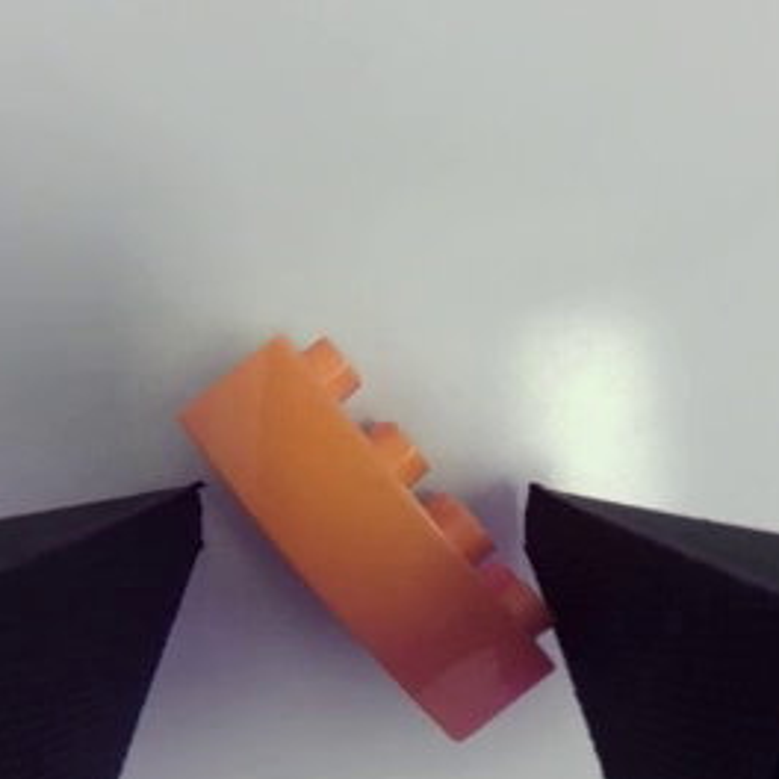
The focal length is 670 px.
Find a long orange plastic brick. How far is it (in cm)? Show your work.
Pixel: (388, 550)
Endpoints: (311, 585), (417, 499)
Apparent span = sqrt((417 - 311)^2 + (585 - 499)^2) = 136 px
True span ≈ 2.2 cm
Distance from the camera = focal length * true span / apparent span = 670 * 2.2 / 136 = 10.8 cm
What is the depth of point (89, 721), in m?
0.07
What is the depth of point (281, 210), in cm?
12.2
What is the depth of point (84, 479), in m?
0.12
